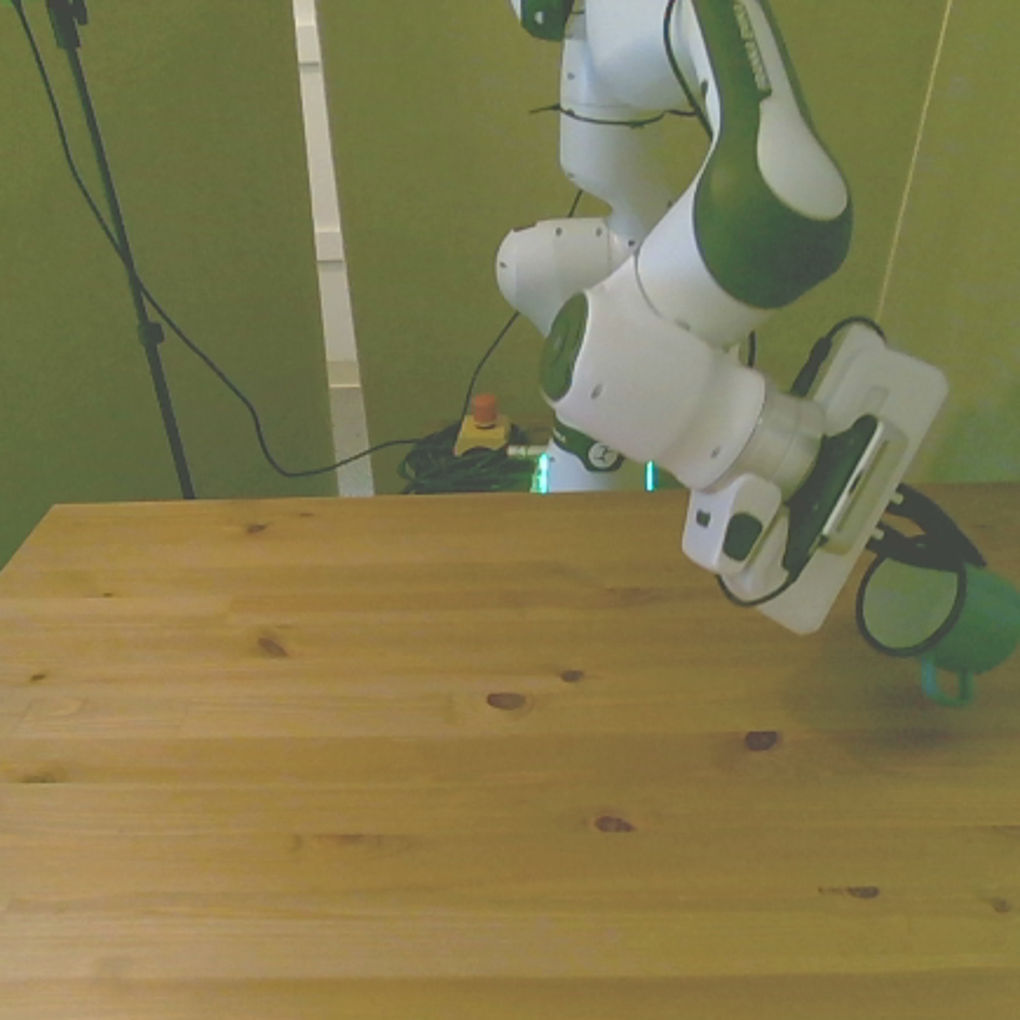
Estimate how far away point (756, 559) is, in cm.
60.6
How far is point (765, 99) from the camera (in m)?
0.55
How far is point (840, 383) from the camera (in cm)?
60.0
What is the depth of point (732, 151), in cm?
52.8
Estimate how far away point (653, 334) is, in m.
0.56
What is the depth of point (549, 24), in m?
0.82
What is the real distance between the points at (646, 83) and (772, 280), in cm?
23.5
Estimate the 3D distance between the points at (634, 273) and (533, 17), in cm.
36.7
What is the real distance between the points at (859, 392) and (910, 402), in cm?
3.7
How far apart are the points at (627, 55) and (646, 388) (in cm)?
27.9
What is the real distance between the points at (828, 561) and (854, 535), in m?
0.02
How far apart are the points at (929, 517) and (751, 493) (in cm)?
14.6
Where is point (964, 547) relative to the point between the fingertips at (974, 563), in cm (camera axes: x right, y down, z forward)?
-1.5, -1.1, -1.6
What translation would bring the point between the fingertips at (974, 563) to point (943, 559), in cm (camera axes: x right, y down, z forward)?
-3.0, -0.3, -1.6
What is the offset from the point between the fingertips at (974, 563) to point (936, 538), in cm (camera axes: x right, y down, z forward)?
-3.7, -1.8, -2.0
